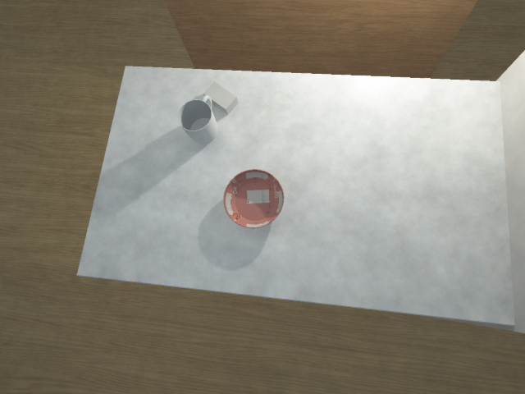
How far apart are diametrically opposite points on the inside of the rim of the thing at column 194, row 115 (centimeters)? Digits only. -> 7.5
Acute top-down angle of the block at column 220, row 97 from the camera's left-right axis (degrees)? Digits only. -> 39
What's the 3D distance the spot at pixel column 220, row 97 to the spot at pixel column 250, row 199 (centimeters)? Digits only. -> 26.3
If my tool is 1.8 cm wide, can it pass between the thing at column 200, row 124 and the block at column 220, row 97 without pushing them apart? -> no
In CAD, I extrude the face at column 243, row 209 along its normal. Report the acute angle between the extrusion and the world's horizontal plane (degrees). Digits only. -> 89
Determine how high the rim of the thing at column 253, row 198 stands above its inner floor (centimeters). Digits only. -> 3.0
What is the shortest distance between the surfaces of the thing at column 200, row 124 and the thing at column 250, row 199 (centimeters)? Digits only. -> 11.7
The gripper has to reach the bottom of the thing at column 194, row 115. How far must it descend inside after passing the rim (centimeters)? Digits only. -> 7.9
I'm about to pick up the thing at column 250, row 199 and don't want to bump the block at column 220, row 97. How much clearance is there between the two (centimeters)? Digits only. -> 16.7
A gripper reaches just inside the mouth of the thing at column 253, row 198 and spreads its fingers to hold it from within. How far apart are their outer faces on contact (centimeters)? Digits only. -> 13.2
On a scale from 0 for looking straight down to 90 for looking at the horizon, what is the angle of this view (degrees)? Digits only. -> 16
